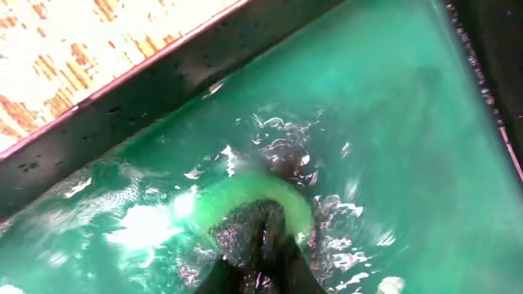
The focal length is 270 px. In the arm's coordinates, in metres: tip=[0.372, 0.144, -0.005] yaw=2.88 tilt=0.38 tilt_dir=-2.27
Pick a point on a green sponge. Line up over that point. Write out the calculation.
Green sponge: pixel (244, 194)
Going straight down, the gripper lands at: (257, 237)
Offset right in the picture ≈ -0.006 m
Offset up in the picture ≈ 0.017 m
Picture right, in the arm's axes = (cos(yaw), sin(yaw)) = (cos(2.88), sin(2.88)) = (-0.966, 0.259)
Picture up, in the arm's axes = (-sin(yaw), cos(yaw)) = (-0.259, -0.966)
Move = offset right · picture right + offset up · picture up = -0.006 · (-0.966, 0.259) + 0.017 · (-0.259, -0.966) = (0.001, -0.018) m
Goal = tip + move = (0.372, 0.144) + (0.001, -0.018) = (0.373, 0.126) m
Length of the move = √(0.001² + (-0.018)²) = 0.018 m
Lined up before moving (within 0.02 m)? 0.018 < 0.02, so yes
